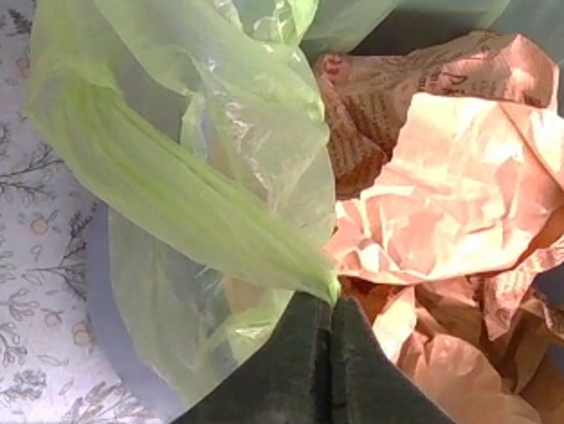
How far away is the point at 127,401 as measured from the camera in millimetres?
435

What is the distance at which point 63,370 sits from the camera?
42.2 centimetres

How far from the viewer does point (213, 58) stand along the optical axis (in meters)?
0.163

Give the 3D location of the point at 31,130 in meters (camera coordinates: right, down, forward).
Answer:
(-0.151, -0.049, 0.438)

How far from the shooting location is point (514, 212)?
232 millimetres

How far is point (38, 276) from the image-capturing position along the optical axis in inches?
16.72

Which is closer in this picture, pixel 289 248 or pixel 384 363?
pixel 384 363

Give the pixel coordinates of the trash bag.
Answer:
(173, 4)

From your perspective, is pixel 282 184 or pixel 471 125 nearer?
pixel 282 184

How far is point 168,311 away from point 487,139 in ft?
0.400

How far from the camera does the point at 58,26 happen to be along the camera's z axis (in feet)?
0.530

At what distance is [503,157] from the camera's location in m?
0.229

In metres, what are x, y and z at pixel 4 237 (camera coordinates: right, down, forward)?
(-0.161, 0.015, 0.420)

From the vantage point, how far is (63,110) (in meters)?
0.158

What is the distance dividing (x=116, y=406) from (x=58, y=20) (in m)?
0.318

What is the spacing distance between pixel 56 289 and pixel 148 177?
303mm

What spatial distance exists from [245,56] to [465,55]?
0.111 meters

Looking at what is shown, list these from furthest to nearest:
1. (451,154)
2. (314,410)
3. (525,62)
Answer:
(525,62)
(451,154)
(314,410)
